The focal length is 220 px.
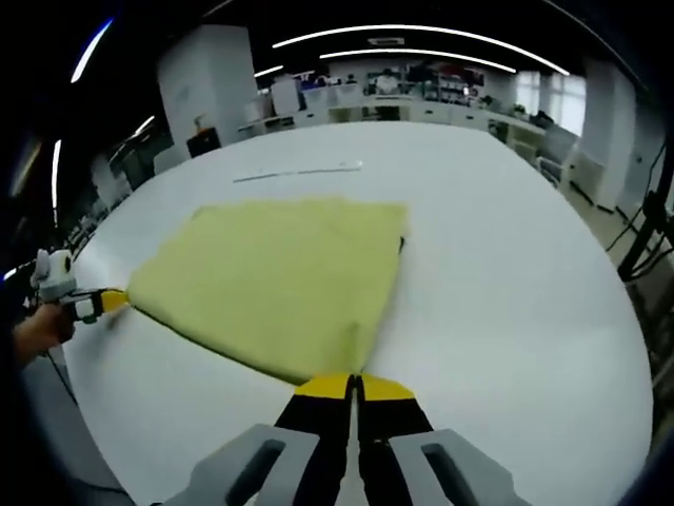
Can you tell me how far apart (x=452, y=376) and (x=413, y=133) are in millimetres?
694

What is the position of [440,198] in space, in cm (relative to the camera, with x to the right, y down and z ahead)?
(12.4, -9.8, 27.4)

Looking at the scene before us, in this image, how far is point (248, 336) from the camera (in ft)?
0.489

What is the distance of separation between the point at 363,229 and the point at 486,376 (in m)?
0.168

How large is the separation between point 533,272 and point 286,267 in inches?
9.47

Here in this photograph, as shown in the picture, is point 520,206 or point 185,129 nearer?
point 520,206

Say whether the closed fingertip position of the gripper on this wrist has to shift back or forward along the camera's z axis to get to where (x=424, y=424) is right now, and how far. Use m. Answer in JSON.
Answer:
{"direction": "back", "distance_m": 0.065}

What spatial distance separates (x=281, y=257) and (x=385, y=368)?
132 mm

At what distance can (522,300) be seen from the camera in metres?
0.151

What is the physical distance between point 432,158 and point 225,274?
0.422m

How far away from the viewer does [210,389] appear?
5.01 inches

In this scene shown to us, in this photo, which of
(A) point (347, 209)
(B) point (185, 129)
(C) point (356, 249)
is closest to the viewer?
(C) point (356, 249)

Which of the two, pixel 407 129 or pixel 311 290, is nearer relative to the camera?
pixel 311 290

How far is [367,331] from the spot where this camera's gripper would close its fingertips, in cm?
2.1

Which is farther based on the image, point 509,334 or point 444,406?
point 509,334

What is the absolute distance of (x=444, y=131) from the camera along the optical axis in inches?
24.48

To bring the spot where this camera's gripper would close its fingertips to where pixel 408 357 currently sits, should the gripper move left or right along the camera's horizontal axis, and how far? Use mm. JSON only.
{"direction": "right", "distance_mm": 28}

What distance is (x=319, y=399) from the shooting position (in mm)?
82

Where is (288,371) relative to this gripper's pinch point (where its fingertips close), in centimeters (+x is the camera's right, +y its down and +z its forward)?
(-5.0, 0.9, 0.2)

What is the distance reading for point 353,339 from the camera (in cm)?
13.5

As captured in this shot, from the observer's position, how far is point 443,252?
202 millimetres

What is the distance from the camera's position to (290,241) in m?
0.216

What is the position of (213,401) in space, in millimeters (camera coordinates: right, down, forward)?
(-100, 95, 121)

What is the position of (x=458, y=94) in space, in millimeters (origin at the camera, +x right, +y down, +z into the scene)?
(2404, -3889, 3325)

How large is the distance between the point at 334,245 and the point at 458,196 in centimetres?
20.1

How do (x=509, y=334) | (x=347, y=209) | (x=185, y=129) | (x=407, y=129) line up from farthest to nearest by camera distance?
(x=185, y=129), (x=407, y=129), (x=347, y=209), (x=509, y=334)

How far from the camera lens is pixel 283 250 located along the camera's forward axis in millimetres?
208
